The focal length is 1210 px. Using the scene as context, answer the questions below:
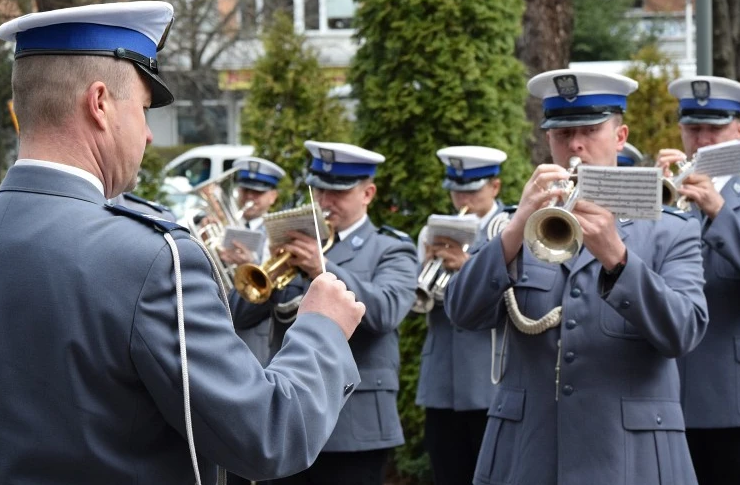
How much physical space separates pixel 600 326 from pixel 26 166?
2.11m

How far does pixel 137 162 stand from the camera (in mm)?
2482

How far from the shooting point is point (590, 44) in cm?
3254

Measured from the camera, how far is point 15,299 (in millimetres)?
2275

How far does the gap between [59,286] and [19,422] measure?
271 mm

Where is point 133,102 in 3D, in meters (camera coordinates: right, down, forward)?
(-0.47, -0.28, 2.42)

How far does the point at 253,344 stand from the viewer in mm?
7256

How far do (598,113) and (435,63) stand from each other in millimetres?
3545

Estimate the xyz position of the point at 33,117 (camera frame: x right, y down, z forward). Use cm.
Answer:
(-66, -24, 239)

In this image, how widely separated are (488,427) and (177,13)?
21042 millimetres

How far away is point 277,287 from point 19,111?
3018mm

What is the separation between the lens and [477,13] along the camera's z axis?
760cm

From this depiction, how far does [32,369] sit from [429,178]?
17.6 feet

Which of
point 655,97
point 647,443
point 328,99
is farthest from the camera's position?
point 655,97

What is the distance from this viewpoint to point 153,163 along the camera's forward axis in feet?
32.7

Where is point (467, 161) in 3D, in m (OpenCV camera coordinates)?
(0.53, -0.44, 6.57)

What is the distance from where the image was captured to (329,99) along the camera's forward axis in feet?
30.0

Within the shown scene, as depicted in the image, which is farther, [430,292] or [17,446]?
[430,292]

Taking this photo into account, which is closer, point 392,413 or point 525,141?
point 392,413

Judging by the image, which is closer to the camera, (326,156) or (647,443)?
(647,443)

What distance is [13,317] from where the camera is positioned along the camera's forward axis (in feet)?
7.48

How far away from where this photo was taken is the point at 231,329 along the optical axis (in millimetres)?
2372

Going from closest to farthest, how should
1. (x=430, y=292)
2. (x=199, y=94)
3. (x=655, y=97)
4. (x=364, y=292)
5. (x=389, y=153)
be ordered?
(x=364, y=292), (x=430, y=292), (x=389, y=153), (x=655, y=97), (x=199, y=94)
